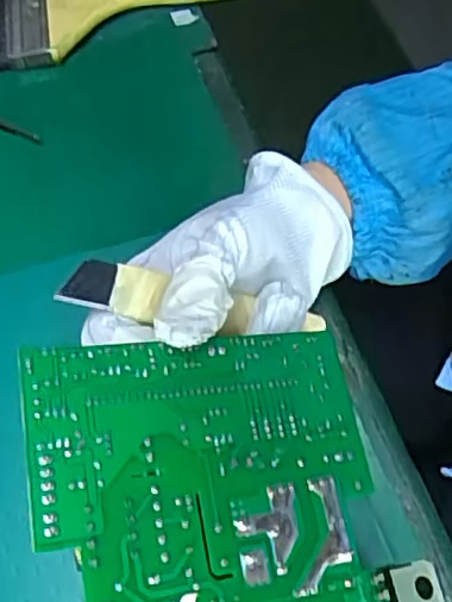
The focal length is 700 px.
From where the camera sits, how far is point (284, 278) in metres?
0.309

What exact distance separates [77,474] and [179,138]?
0.243 meters

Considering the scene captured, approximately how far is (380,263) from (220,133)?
0.126 metres

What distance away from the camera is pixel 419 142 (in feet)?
1.090

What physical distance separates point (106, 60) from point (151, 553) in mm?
317

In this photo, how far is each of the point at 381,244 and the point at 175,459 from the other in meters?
0.169

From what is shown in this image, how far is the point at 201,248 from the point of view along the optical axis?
272mm

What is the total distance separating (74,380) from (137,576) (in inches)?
2.50

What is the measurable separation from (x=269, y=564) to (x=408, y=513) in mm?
113

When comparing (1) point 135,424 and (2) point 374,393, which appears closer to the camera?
(1) point 135,424

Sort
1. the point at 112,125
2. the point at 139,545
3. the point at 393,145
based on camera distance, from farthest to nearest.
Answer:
the point at 112,125 > the point at 393,145 > the point at 139,545

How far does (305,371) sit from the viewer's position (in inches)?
10.23

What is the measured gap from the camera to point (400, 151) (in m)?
0.330

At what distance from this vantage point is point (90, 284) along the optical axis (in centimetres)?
26.1

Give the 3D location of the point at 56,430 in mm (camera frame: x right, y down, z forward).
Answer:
(-53, 40, 222)

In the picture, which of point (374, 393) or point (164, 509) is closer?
point (164, 509)

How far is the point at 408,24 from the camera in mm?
1611

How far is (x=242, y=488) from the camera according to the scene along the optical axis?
23.4 cm

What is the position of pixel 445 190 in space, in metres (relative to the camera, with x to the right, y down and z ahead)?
(0.105, -0.053, 0.334)

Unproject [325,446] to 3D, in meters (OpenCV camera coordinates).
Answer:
(0.035, 0.051, 0.250)

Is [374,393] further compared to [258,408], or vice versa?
[374,393]

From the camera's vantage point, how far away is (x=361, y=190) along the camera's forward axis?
33.6cm

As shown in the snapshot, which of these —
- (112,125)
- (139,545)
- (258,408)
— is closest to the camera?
(139,545)
